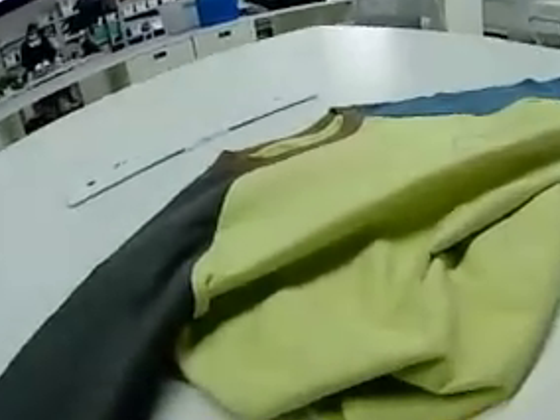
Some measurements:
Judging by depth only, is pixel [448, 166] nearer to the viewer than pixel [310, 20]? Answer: Yes.
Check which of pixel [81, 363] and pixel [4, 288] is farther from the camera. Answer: pixel [4, 288]
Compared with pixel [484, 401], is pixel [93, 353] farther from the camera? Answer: Yes.
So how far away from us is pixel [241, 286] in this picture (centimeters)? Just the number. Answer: 19.3
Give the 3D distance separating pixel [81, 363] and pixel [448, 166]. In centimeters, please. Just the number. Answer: 20.1
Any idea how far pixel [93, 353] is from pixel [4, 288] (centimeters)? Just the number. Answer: 15.5
